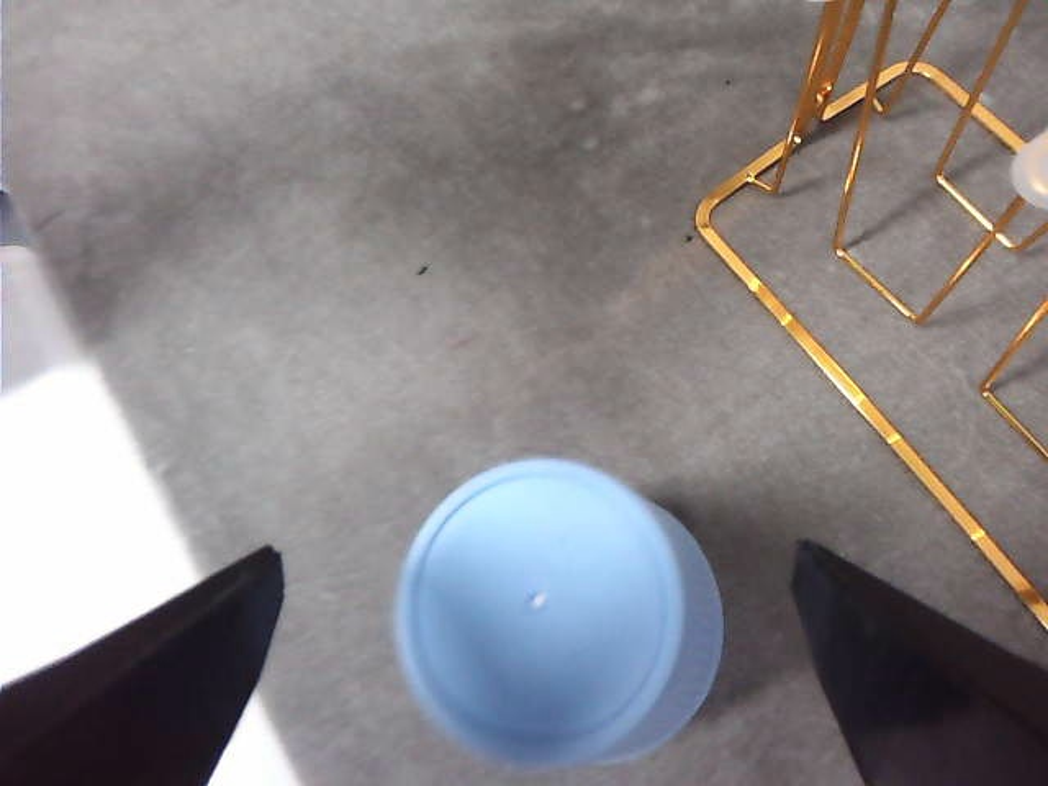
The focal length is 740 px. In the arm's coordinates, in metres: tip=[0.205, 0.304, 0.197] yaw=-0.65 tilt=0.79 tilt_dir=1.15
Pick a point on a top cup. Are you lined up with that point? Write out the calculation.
Top cup: pixel (549, 606)
Going straight down, the gripper lands at: (593, 608)
Error right in the image ≈ -0.011 m
Error up in the image ≈ 0.001 m
Image right, in the arm's axes = (cos(yaw), sin(yaw)) = (cos(-0.65), sin(-0.65)) = (0.796, -0.605)
Image up, in the arm's axes = (-sin(yaw), cos(yaw)) = (0.605, 0.796)
Move = error right · image right + error up · image up = -0.011 · (0.796, -0.605) + 0.001 · (0.605, 0.796) = (-0.008, 0.007) m
Target = tip + move = (0.205, 0.304) + (-0.008, 0.007) = (0.197, 0.311) m
Length of the move = √((-0.008)² + 0.007²) = 0.011 m
Lined up (within 0.02 m)? 0.011 < 0.02, so yes
